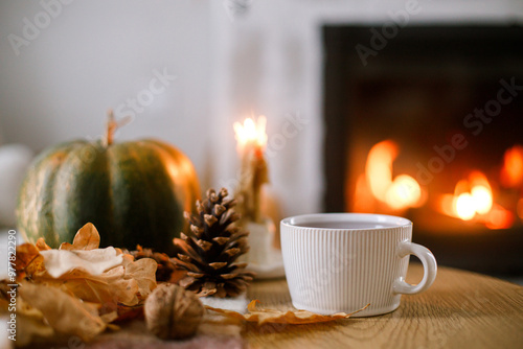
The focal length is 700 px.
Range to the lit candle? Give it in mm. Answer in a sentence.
From the viewpoint of this photo, the lit candle is 728 mm away.
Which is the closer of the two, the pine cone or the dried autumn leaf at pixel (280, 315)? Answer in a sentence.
Of the pine cone and the dried autumn leaf at pixel (280, 315), the camera is closer to the dried autumn leaf.
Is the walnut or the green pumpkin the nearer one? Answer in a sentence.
The walnut and the green pumpkin differ in depth, and the closer of them is the walnut.
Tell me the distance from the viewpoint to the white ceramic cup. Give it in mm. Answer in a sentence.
The estimated depth of the white ceramic cup from the camera is 526 mm.
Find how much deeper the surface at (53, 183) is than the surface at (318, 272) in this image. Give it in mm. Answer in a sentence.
The difference in camera distance, the surface at (53, 183) minus the surface at (318, 272), is 108 mm.
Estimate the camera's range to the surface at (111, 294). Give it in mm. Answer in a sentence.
The distance between the lens and the surface at (111, 294) is 501 mm.
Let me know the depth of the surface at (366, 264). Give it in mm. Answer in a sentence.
In camera coordinates, the surface at (366, 264) has a depth of 527 mm.
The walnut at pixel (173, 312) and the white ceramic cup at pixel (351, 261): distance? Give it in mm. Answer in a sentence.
Going straight from the walnut at pixel (173, 312) to the white ceramic cup at pixel (351, 261) covers 143 mm.
